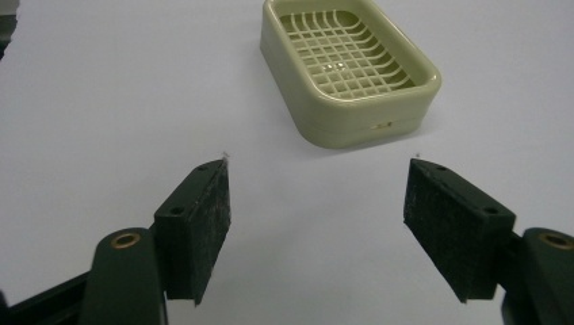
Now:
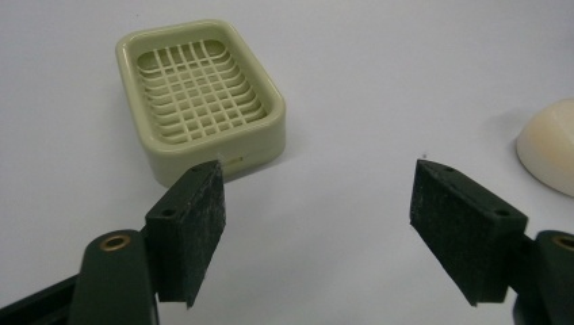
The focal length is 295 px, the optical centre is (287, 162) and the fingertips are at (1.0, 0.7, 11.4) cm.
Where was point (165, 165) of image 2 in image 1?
[324, 119]
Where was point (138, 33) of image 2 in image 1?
out of view
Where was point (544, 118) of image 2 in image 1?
out of view
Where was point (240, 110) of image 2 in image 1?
[383, 78]
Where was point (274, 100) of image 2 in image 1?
[427, 70]
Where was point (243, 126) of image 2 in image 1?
[394, 92]
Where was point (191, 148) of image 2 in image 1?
[357, 103]
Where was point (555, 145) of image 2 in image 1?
out of view
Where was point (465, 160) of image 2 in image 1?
out of view
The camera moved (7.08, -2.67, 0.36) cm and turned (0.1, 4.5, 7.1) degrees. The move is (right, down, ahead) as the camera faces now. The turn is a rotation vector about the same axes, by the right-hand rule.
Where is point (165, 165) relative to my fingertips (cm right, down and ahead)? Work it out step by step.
Same point in image 1: (324, 119)
Lens distortion: small
Corrected for the turn = (324, 119) rotated by (-0.1, -4.5, -7.1) degrees = (295, 117)
Shift in x = 295 − 165 = 130 px
Pixels from centre = 295 − 287 = 8 px
Depth = (focal length × move right − pixels from centre × move ahead) ÷ shift = (295 × 7.08 − 8 × 0.36) ÷ 130 = (2088.6 − 2.88) ÷ 130 = 2085.72 ÷ 130 = 16.0 cm
Right of the camera = (x − centre x) × depth ÷ focal length = (165 − 287) × 16.0 ÷ 295 = -6.6 cm
Down from the camera = (y − centre y) × depth ÷ focal length = (165 − 162) × 16.0 ÷ 295 = 0.2 cm
From the fingertips = (right, down, depth) − fingertips = (-6.6, 0.2, 16.0) − (1.0, 0.7, 11.4) = (-7.6, -0.5, 4.6) cm
Would closing now pinch that exact spot? no
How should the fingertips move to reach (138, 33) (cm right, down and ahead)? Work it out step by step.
Same point in image 1: out of view, so can't triangulate
Depth by eye ≈ 20.9 cm
Right of the camera ≈ -10.6 cm
Down from the camera ≈ -9.3 cm
From the fingertips = (right, down, depth) − fingertips = (-10.6, -9.3, 20.9) − (1.0, 0.7, 11.4) = (-11.6, -10.0, 9.5) cm
Would closing now pinch that exact spot? no
